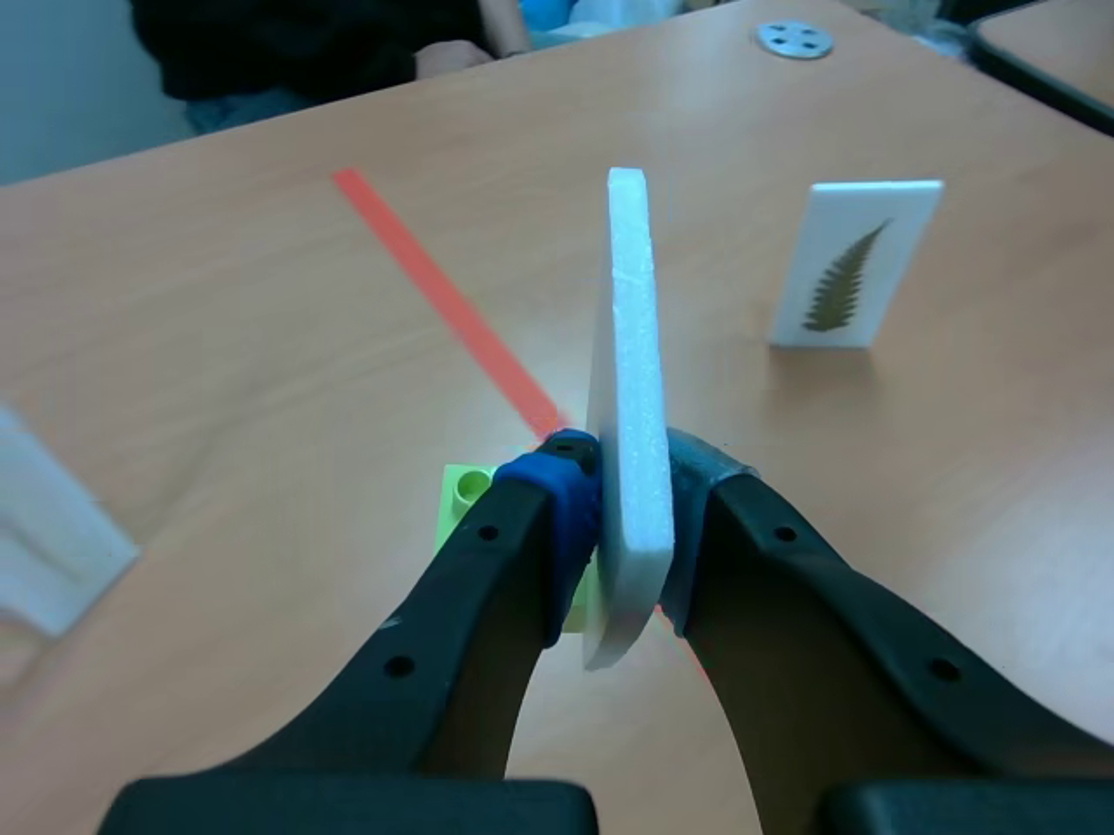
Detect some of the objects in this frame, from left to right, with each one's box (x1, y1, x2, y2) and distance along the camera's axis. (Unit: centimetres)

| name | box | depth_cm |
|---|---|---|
| red tape strip | [332, 169, 571, 440] | 37.9 |
| white fern card | [769, 181, 943, 348] | 36.4 |

